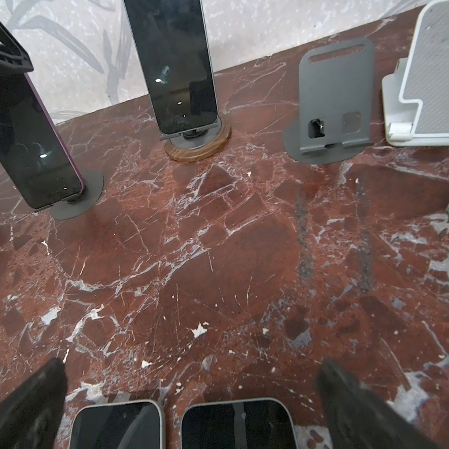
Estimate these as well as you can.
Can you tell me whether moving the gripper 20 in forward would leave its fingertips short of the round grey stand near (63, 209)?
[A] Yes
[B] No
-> B
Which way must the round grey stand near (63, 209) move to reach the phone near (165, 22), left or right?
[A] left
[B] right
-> B
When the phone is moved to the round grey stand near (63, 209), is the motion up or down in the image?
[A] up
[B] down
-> B
